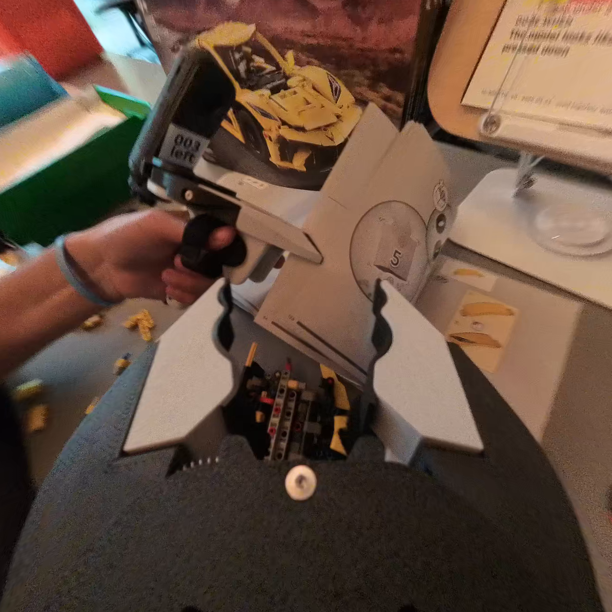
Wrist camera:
In the real scene, the spot at pixel (352, 426) and the spot at pixel (202, 79) are separated by 11.4 in, point to point.
The spot at pixel (328, 64) has a depth from the camera of 9.7 in.
The grey tabletop seen at (76, 357) lies at roughly 12.2 in from the camera.
Between the spot at pixel (568, 343) and the cardboard lego box seen at (298, 82), the lens is nearest to the spot at pixel (568, 343).
Going straight from the cardboard lego box seen at (298, 82) to the spot at pixel (87, 1) covers 182.2 in.
Straight-line distance, the grey tabletop seen at (76, 357) to the spot at pixel (509, 50): 20.1 in.
